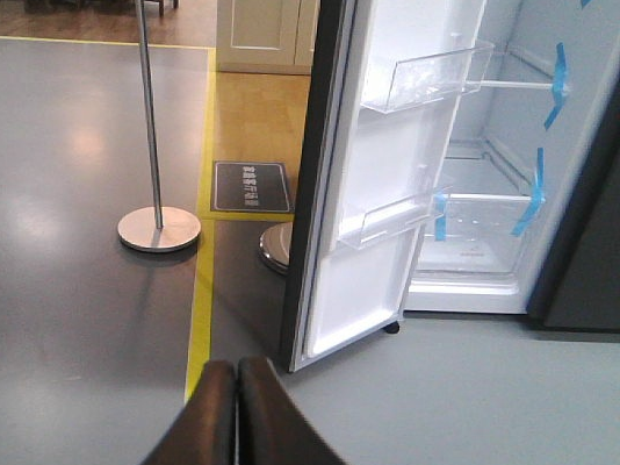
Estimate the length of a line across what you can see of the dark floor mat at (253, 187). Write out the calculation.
Physical size ≈ 29.3 cm
Endpoints: (213, 186), (288, 189)
Size in the image = √((288 - 213)² + (189 - 186)²) = 75 px
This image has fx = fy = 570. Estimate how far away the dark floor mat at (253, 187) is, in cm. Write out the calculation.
Distance from the camera = focal length · physical size / size in the image = 570 · 29.3 / 75 = 222.7 cm
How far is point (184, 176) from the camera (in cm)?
228.9
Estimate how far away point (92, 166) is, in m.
2.320
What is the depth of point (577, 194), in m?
1.363
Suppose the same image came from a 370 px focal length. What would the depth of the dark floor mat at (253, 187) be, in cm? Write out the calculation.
Distance from the camera = focal length · physical size / size in the image = 370 · 29.3 / 75 = 144.5 cm
